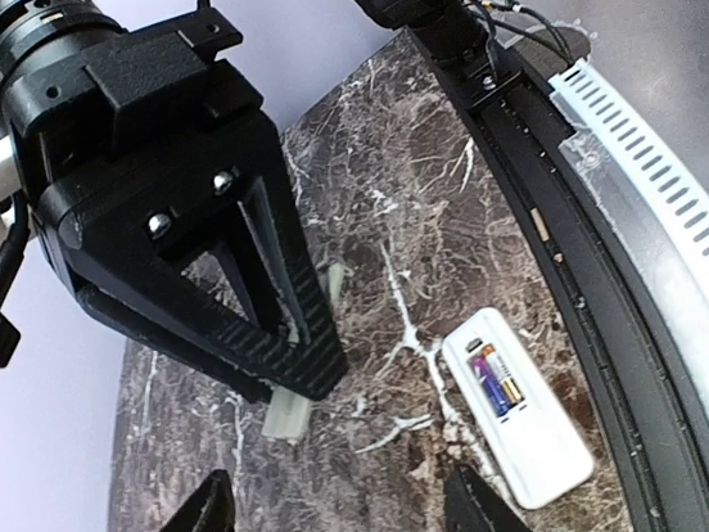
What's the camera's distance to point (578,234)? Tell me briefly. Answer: Estimated at 27.7 centimetres.
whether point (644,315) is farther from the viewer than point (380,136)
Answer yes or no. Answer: No.
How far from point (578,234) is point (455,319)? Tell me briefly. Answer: Looks like 10.9 centimetres.
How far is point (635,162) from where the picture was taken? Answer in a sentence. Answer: I'd estimate 26.0 centimetres.
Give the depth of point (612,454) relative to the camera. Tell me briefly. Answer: Depth: 20.7 centimetres.
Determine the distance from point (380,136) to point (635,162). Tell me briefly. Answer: 28.1 centimetres
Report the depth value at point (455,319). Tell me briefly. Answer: Somewhere near 31.9 centimetres.
